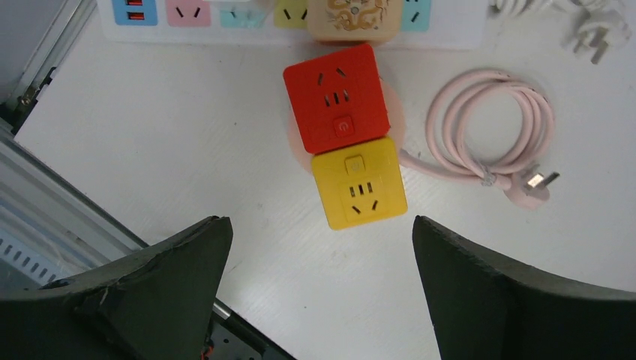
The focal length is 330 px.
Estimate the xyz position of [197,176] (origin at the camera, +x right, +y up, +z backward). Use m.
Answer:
(-0.123, 0.004, -0.332)

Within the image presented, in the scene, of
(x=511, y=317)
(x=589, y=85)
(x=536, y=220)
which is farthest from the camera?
(x=536, y=220)

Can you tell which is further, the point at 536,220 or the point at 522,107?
the point at 536,220

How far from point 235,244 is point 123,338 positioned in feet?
0.934

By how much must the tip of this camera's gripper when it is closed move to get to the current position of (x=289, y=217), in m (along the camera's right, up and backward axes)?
(-0.030, -0.019, -0.190)

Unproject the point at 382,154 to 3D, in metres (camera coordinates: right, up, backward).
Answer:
(0.043, 0.018, -0.226)

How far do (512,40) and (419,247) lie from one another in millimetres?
237

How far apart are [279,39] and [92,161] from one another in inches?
9.11

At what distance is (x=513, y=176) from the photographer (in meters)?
0.299

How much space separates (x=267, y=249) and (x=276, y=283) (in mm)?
43

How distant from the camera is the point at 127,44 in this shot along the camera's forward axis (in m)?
0.297

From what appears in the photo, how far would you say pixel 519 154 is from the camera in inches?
11.99

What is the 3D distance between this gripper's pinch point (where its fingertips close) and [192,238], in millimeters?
56

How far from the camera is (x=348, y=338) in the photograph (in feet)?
1.250

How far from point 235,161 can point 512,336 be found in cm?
28.9

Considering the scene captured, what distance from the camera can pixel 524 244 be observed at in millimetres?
334

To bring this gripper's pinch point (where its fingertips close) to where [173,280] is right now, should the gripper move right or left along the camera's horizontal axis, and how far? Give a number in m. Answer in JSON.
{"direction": "left", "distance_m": 0.042}

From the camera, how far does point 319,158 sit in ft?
0.750

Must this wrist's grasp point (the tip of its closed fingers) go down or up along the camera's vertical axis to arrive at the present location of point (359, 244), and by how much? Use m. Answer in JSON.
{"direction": "down", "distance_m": 0.048}

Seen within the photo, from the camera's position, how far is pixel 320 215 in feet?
1.106

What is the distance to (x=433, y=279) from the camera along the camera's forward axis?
121mm

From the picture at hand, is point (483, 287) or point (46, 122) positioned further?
point (46, 122)

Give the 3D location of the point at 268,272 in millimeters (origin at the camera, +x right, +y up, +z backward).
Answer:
(-56, -101, -360)

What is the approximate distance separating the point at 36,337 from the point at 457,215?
1.085ft

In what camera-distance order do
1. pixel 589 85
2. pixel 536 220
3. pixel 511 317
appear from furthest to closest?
1. pixel 536 220
2. pixel 589 85
3. pixel 511 317

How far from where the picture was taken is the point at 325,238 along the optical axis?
34.4cm
